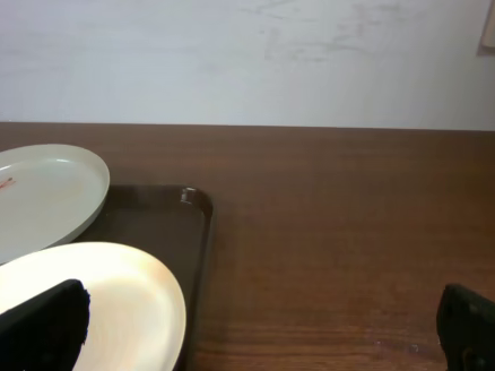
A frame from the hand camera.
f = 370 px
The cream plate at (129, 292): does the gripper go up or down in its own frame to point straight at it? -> down
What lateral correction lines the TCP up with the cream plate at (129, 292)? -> left 4.4 in
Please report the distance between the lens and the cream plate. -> 12.0 in
